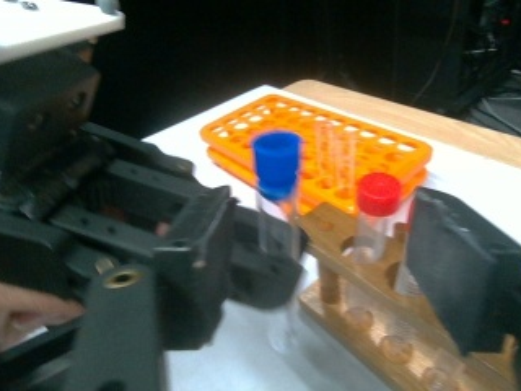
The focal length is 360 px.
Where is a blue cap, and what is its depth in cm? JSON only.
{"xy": [275, 144], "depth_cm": 11.3}
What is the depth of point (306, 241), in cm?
15.2
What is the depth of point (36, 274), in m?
0.11
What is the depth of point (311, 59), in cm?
167.7
